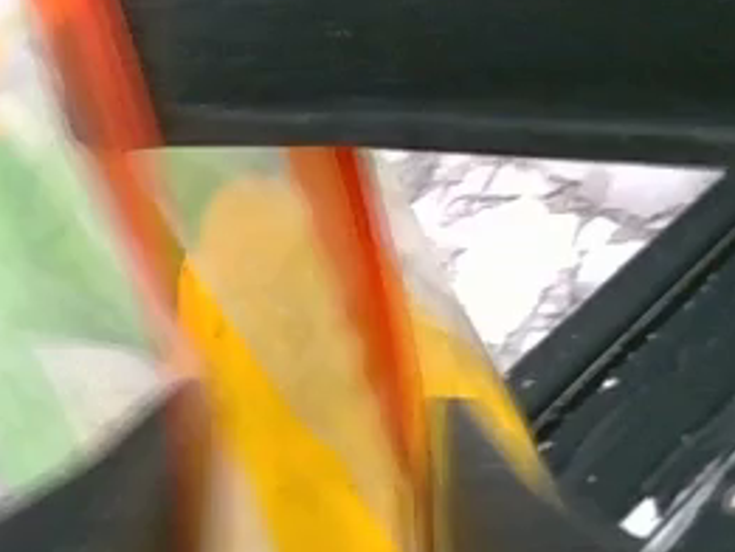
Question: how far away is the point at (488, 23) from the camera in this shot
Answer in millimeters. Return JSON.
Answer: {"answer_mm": 101}

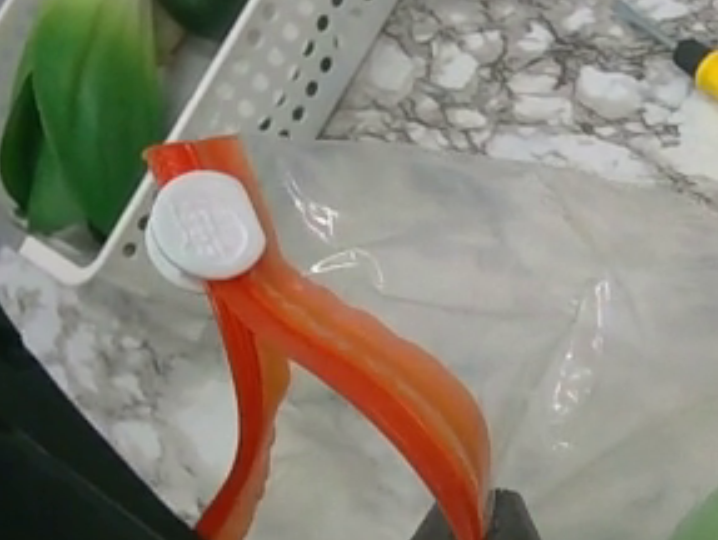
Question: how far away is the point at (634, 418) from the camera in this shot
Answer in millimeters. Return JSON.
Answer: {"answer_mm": 370}

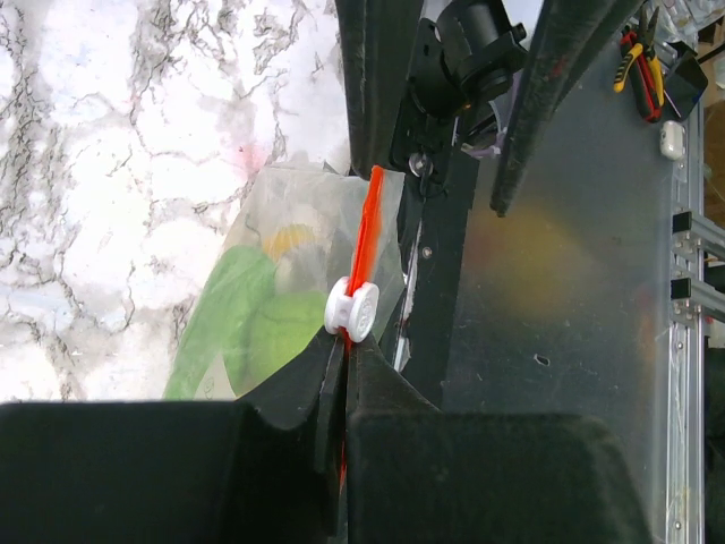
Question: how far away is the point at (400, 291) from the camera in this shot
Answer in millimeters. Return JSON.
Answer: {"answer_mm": 459}

